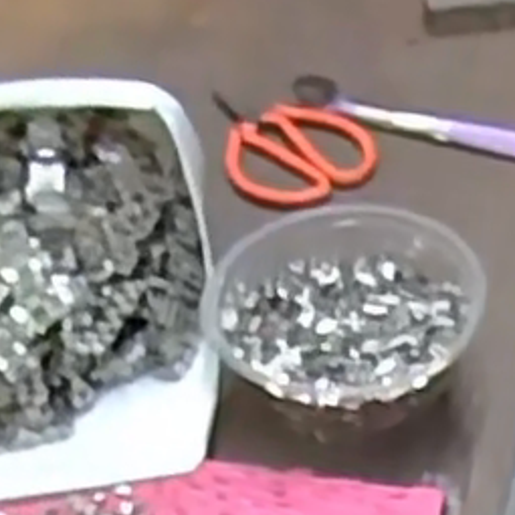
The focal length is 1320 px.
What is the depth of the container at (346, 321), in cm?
51.6
